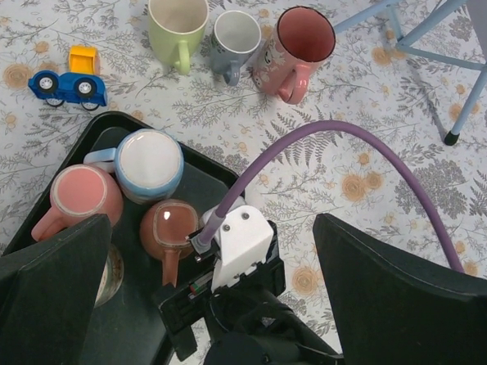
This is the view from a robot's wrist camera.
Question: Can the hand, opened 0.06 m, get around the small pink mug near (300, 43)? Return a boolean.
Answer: false

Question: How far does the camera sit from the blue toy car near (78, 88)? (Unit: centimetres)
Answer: 45.9 cm

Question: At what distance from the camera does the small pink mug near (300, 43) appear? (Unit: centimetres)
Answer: 52.7 cm

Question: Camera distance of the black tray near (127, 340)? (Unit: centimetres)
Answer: 44.9 cm

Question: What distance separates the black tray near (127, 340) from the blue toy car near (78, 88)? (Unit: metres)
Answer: 0.331 m

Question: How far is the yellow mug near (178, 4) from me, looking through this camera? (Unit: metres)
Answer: 0.493 m

